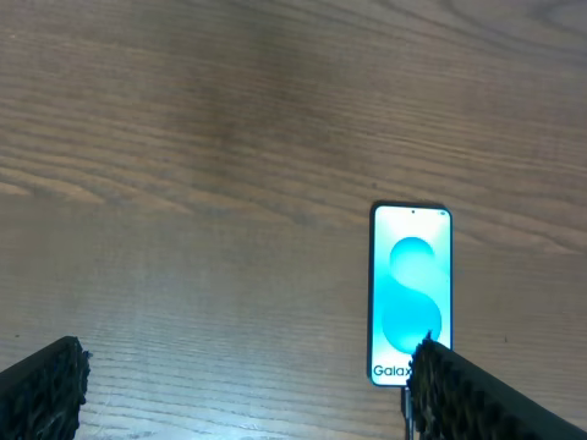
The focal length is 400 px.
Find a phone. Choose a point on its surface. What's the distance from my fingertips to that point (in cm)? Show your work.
Where the fingertips would meet: at (248, 361), depth ≈ 9.5 cm
Phone: at (411, 242), depth ≈ 35.2 cm
Forward = object depth − fingertip depth = 35.2 − 9.5 = 25.7 cm
Right of the fingertips ≈ 14.2 cm
Down from the fingertips ≈ -1.4 cm
Straight-line distance = √(forward² + right² + down²) = √(25.7² + 14.2² + (-1.4)²) = 29.4 cm
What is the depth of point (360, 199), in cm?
35.9
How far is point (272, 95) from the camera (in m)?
0.359
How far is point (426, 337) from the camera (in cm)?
34.4
